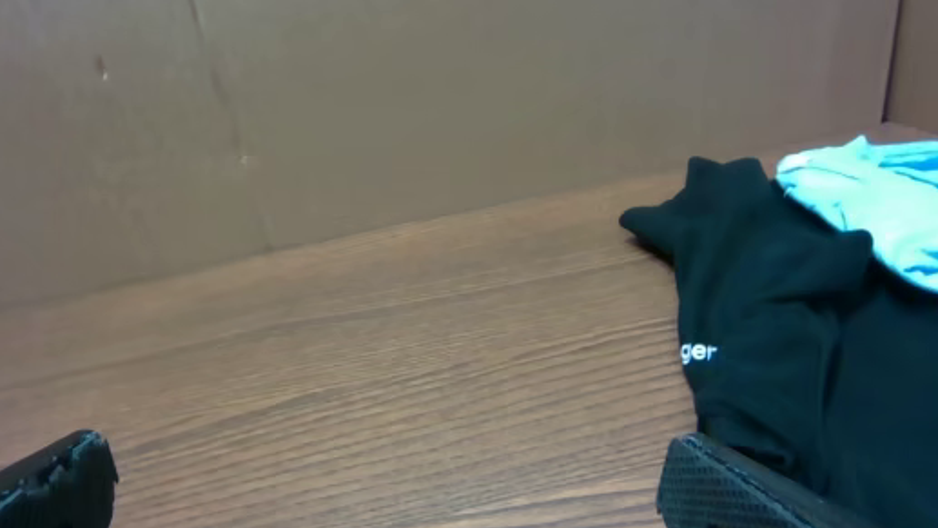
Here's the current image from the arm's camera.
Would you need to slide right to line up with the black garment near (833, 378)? Yes
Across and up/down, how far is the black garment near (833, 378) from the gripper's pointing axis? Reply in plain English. The gripper should go 9.3 inches right and 4.7 inches down.
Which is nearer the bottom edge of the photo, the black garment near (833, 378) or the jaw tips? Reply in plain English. The jaw tips are nearer the bottom of the photo than the black garment near (833, 378).
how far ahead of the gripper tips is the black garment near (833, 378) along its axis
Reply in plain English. Around 7.2 inches forward.
